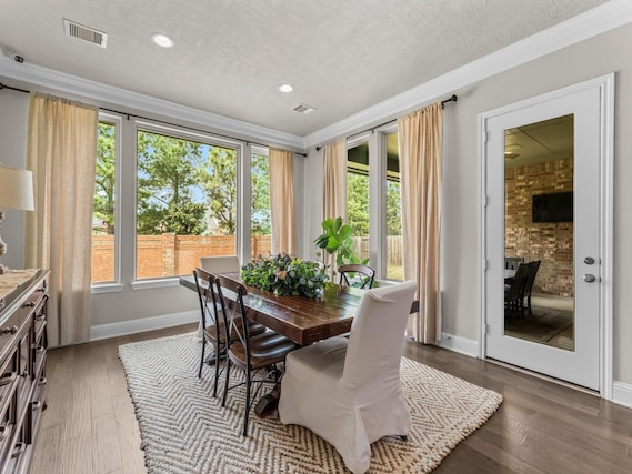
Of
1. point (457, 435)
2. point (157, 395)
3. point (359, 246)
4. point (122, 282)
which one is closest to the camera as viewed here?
point (457, 435)

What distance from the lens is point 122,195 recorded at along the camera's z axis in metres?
3.75

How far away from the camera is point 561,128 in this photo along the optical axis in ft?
8.88

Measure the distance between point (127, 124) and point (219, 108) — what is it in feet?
3.66

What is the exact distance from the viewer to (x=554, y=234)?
9.01 feet

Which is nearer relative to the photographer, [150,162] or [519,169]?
[519,169]

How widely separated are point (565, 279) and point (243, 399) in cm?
275

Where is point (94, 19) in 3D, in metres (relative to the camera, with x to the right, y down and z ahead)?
(-1.71, -1.69, 2.44)

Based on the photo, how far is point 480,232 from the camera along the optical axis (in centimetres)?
316

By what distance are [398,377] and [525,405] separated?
1.16 m

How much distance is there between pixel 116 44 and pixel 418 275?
12.0 ft

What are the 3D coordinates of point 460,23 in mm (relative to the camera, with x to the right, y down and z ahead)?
(1127, -1669, 2529)

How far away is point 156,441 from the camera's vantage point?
6.09 feet

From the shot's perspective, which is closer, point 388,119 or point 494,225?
point 494,225

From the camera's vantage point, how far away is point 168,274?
165 inches

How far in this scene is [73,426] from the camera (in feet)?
6.51

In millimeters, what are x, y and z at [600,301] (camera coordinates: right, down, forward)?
(2157, 489, 2481)

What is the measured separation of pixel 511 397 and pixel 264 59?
353cm

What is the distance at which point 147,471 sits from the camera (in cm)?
164

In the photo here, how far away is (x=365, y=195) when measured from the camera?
180 inches

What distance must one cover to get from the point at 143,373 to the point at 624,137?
165 inches

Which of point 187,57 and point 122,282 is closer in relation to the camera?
point 187,57

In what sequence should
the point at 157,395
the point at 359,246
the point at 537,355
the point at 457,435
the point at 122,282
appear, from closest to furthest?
the point at 457,435
the point at 157,395
the point at 537,355
the point at 122,282
the point at 359,246
